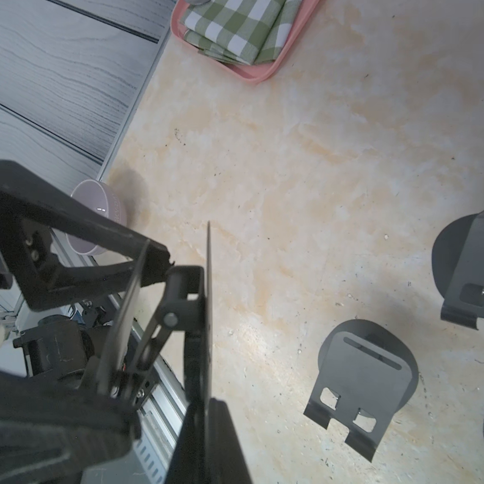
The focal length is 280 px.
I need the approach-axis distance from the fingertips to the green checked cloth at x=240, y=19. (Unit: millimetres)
Approx. 387 millimetres.
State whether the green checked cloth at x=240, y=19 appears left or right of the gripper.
Right.
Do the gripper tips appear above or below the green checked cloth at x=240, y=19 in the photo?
Below.
